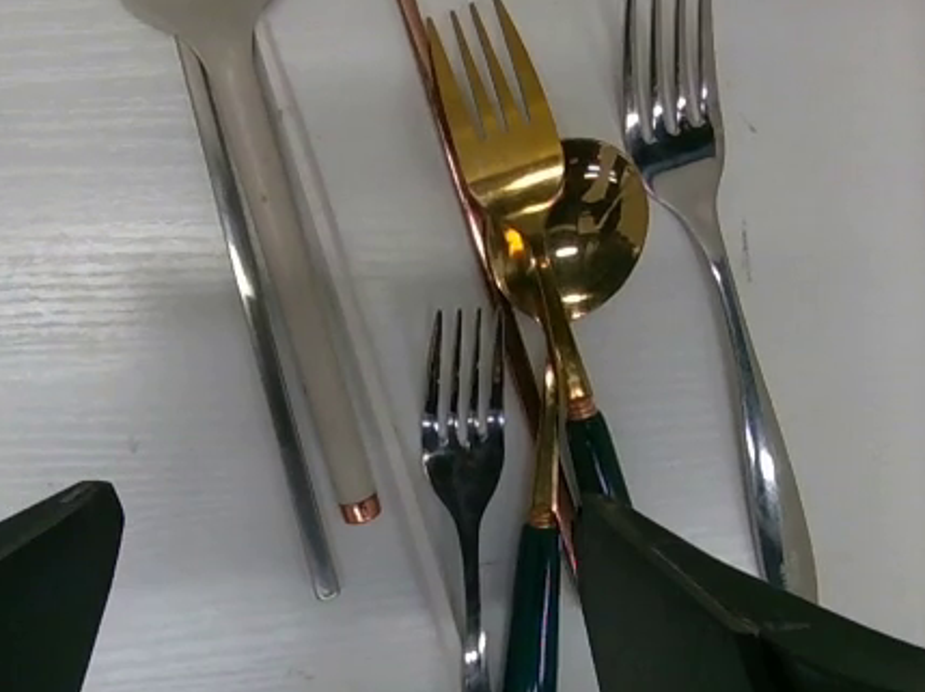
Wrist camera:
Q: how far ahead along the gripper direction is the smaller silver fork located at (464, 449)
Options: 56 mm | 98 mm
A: 56 mm
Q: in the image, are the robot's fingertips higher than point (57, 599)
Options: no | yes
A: yes
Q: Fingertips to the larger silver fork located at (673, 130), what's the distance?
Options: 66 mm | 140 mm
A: 140 mm
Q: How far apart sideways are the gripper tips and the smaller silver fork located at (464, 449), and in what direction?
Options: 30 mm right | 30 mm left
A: 30 mm right
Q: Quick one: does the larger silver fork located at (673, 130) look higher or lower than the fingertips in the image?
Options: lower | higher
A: higher
